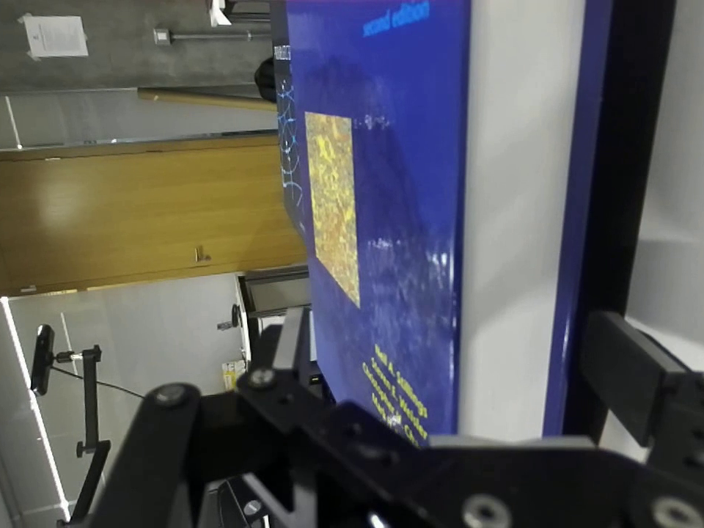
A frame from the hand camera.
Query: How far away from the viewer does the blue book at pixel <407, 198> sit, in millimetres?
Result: 140 mm
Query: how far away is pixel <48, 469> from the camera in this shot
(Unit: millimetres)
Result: 4321 mm
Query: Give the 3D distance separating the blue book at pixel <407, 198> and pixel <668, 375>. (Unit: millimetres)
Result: 76 mm
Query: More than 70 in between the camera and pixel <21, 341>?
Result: Yes
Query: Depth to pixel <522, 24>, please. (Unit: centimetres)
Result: 10.8 cm
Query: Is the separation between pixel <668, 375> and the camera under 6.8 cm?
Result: No
